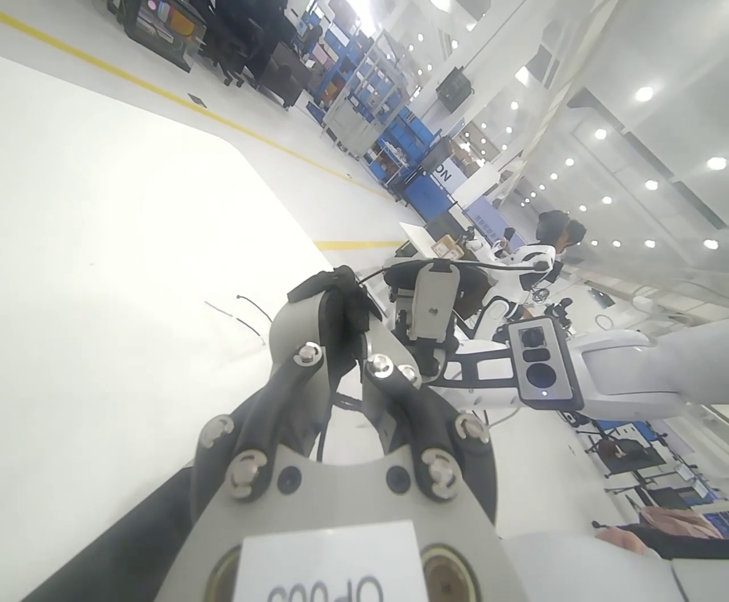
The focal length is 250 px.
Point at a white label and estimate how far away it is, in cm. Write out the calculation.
Position in the image: (365, 563)
Opposite edges: (240, 561), (420, 561)
Apparent span = 420 - 240 = 180 px
Physical span ≈ 3.4 cm
Depth = focal length · physical span / apparent span = 250 · 3.4 / 180 = 4.7 cm
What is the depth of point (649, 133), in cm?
400.9
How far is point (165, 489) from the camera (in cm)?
20.9
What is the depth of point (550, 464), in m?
2.829
